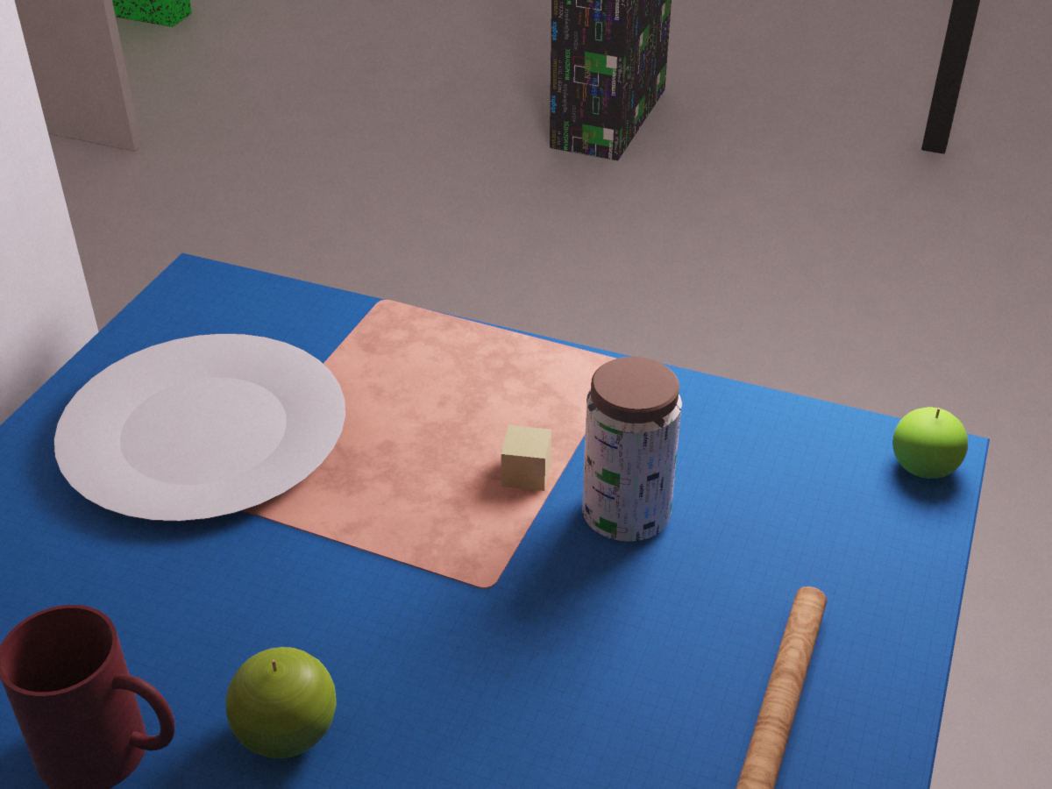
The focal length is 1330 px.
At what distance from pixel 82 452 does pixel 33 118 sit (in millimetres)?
434

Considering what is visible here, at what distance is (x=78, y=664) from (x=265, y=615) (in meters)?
0.155

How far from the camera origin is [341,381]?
1.286 m

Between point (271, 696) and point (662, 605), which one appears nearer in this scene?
point (271, 696)

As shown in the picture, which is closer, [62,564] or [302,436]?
[62,564]

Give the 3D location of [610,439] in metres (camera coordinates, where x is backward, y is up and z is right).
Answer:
(-1.050, -0.036, 0.067)

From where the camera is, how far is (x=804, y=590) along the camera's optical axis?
1049 millimetres

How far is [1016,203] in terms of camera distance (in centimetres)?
306.4

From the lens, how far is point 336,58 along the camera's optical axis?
11.973 feet

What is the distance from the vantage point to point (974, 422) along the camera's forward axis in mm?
2467

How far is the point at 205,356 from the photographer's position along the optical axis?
4.263ft

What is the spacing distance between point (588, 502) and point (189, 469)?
1.180 ft

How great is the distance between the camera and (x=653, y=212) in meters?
3.033

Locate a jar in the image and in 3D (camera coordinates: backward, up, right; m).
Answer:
(630, 448), at (-1.049, -0.043, 0.083)

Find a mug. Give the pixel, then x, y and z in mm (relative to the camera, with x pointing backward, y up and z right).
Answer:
(87, 714), at (-884, -213, -292)

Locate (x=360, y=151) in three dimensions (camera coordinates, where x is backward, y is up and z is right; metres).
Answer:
(-3.251, 0.595, -0.404)

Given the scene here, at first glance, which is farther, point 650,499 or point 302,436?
point 302,436

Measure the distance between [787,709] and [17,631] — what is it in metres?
0.543

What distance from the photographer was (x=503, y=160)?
10.548 feet
